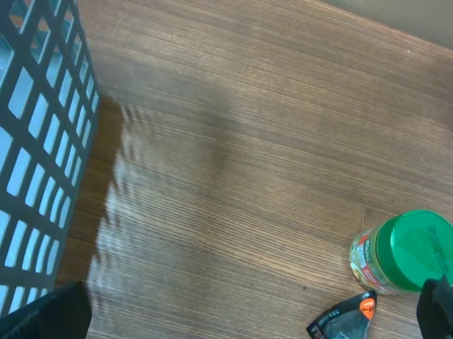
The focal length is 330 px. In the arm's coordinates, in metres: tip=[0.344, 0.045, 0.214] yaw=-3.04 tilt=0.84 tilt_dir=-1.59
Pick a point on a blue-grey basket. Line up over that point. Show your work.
Blue-grey basket: at (15, 97)
Where the gripper would land: (219, 307)
Offset right in the image ≈ -0.119 m
Offset up in the image ≈ 0.100 m
Image right, in the arm's axes = (cos(yaw), sin(yaw)) = (cos(-3.04), sin(-3.04)) = (-0.995, -0.101)
Image up, in the arm's axes = (-sin(yaw), cos(yaw)) = (0.101, -0.995)
Move = offset right * image right + offset up * image up = -0.119 * (-0.995, -0.101) + 0.100 * (0.101, -0.995) = (0.129, -0.087) m
New position = tip + move = (0.344, 0.045) + (0.129, -0.087) = (0.473, -0.042) m
Distance to move = sqrt(0.129^2 + (-0.087)^2) = 0.156 m
Lined up before the move (within 0.02 m)? 0.156 >= 0.02, so no
